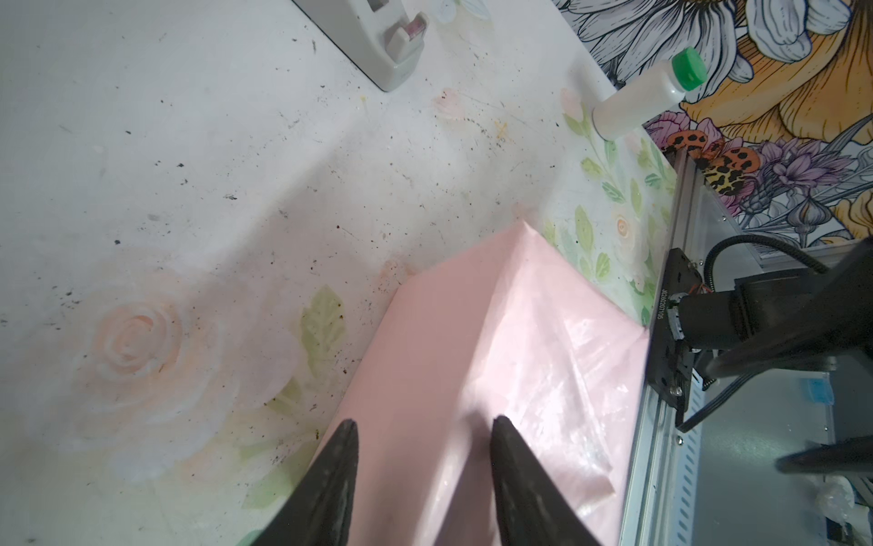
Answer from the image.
Operator: Hey, in this wrist-cam shot, is the green cap seen at (689,69) down or up from the pink paper seen at (501,334)?
(A) down (B) up
Robot: B
Operator: is the pink paper seen at (501,334) left of your jaws?
(A) No (B) Yes
Robot: A
Operator: Is it true that advancing the gripper 600 mm would make its fingertips undershoot the green cap seen at (689,69)?
(A) Yes (B) No
Robot: B
Operator: Along the horizontal axis of the image, is the green cap seen at (689,69) left or right of the pink paper seen at (501,334)?
(A) left (B) right
Robot: B
Operator: Does the green cap seen at (689,69) have to move farther from or closer to the camera to get to the pink paper seen at (501,334)?
(A) closer (B) farther
Robot: A
